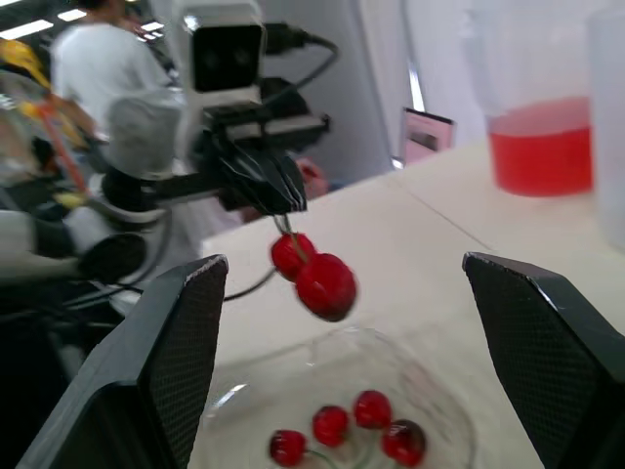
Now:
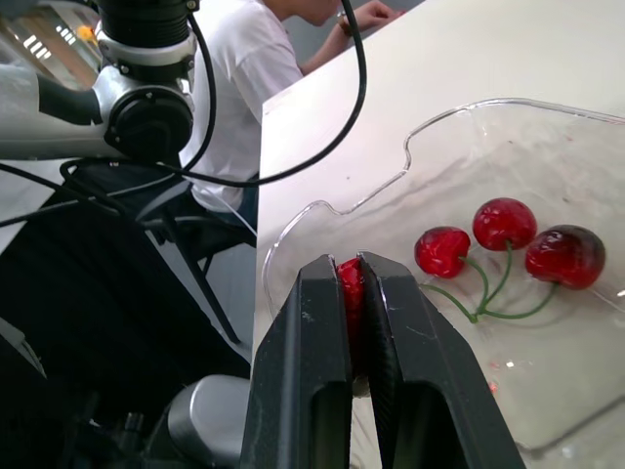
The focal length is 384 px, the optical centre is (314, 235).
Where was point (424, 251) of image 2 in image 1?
[317, 422]
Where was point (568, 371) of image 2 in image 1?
out of view
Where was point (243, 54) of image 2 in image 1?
hidden
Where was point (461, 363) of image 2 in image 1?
on the gripper
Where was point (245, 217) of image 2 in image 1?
hidden
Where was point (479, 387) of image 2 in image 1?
on the gripper
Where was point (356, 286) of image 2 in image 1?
on the gripper
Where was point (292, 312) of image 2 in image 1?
on the gripper
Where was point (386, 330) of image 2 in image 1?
on the gripper
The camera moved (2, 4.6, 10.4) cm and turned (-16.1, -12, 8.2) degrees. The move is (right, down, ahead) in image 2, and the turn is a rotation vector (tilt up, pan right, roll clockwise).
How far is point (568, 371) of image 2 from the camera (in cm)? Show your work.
In image 1: out of view, so can't triangulate
Depth ~ 16.3 cm
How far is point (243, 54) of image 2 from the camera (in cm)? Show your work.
In image 1: hidden, so can't triangulate
Depth ~ 81.8 cm
